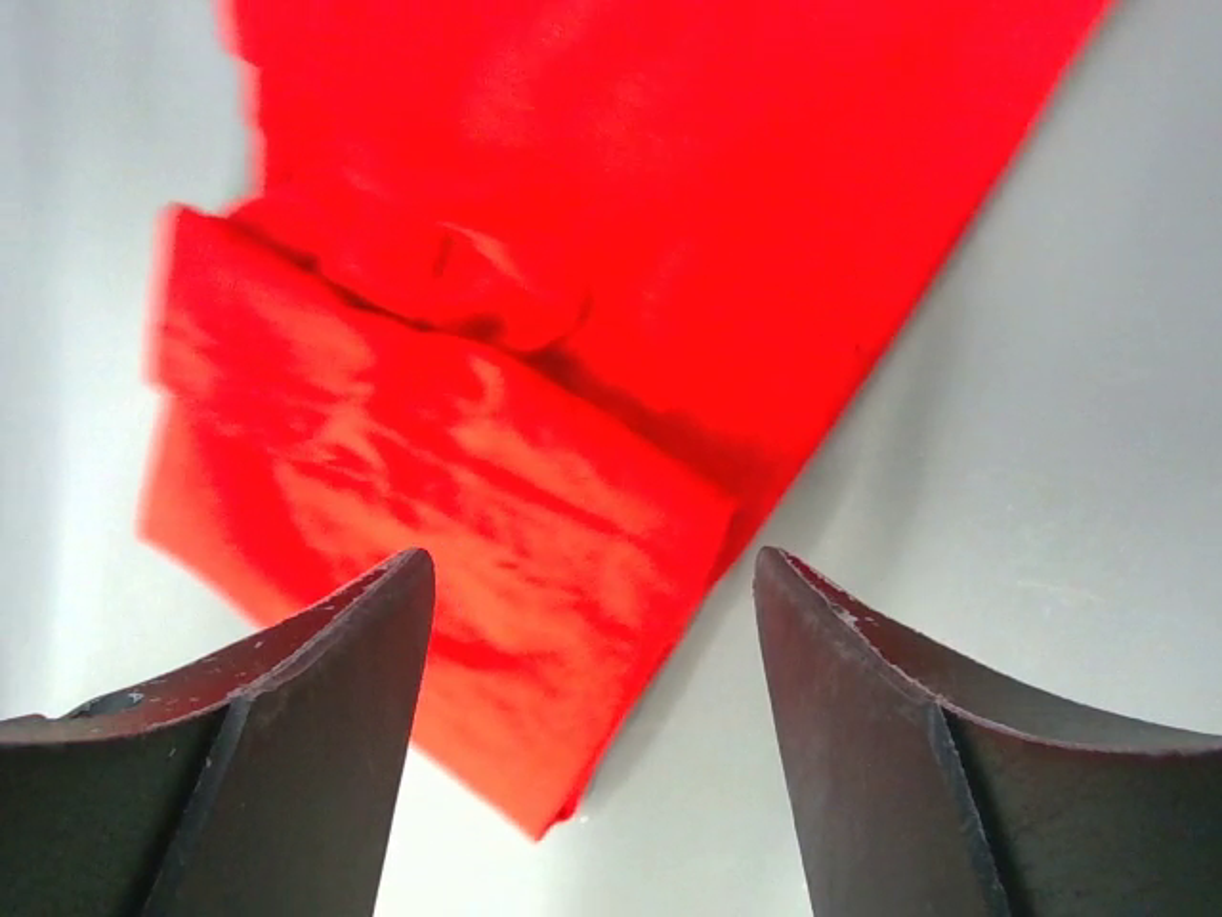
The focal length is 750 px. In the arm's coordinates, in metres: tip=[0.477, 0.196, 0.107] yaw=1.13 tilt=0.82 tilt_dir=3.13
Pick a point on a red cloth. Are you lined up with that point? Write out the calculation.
Red cloth: pixel (566, 268)
Spot straight below the gripper: (684, 509)
Gap right in the image ≈ -0.044 m
Gap up in the image ≈ 0.067 m
Image right, in the arm's axes = (cos(yaw), sin(yaw)) = (cos(1.13), sin(1.13)) = (0.427, 0.904)
Image up, in the arm's axes = (-sin(yaw), cos(yaw)) = (-0.904, 0.427)
Move = gap right × image right + gap up × image up = -0.044 × (0.427, 0.904) + 0.067 × (-0.904, 0.427) = (-0.079, -0.011) m
Target = tip + move = (0.477, 0.196) + (-0.079, -0.011) = (0.398, 0.185) m
Length of the move = √((-0.079)² + (-0.011)²) = 0.080 m
Lined up (within 0.02 m)? 0.080 ≥ 0.02, so no
